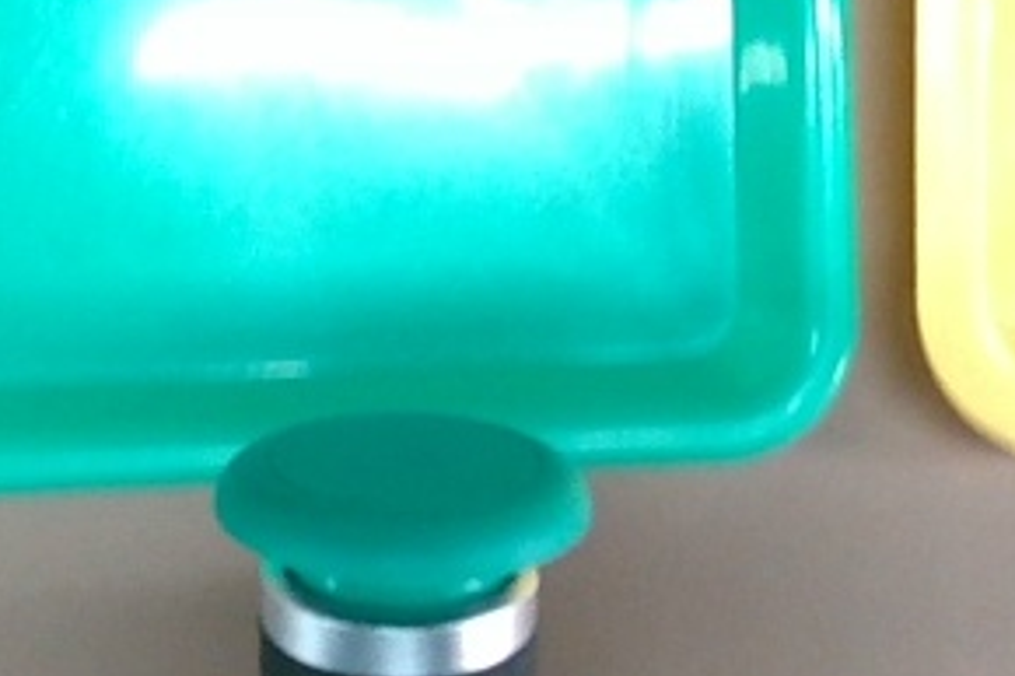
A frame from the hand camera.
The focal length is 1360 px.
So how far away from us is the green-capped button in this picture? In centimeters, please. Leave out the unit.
13.5
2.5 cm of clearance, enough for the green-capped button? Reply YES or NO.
NO.
